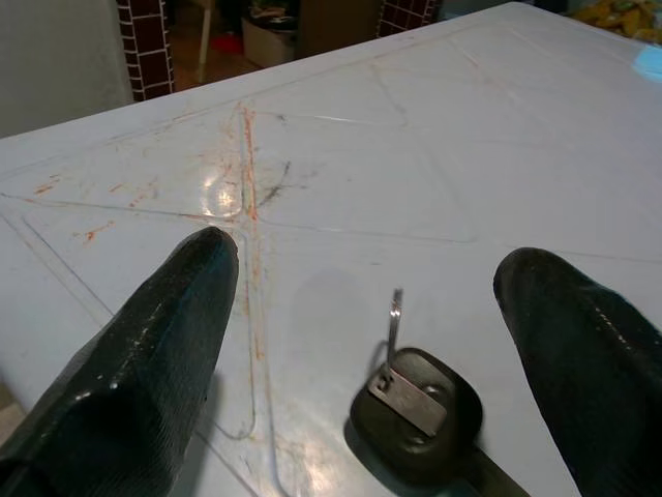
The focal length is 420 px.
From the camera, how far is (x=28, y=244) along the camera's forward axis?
163mm

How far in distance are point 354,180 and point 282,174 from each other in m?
0.04

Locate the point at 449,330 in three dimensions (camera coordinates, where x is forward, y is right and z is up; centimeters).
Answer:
(16.2, 4.6, -3.3)

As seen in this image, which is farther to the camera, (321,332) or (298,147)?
(298,147)

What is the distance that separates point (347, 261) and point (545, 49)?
1.503ft

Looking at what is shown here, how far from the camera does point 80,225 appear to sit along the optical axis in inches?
6.87

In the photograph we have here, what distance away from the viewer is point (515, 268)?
0.315 ft

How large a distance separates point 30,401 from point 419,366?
0.387 ft

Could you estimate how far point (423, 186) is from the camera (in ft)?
0.77

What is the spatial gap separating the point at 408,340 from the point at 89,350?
11.7 cm

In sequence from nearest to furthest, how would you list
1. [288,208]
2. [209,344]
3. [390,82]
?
1. [209,344]
2. [288,208]
3. [390,82]

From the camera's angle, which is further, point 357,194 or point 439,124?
point 439,124

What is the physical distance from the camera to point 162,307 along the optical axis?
6.7 cm

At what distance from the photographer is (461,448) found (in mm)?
124

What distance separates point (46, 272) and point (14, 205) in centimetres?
4.6

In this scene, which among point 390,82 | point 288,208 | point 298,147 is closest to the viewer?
point 288,208

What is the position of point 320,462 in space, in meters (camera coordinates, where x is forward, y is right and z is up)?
(0.122, -0.003, -0.063)

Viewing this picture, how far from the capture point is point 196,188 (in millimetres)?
203

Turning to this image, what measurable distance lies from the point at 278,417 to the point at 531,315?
0.08 metres

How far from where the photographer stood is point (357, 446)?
126 mm

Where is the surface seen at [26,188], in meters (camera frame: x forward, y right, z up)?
(0.186, -0.136, 0.025)

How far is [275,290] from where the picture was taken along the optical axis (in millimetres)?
164

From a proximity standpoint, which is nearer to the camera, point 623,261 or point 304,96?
point 623,261
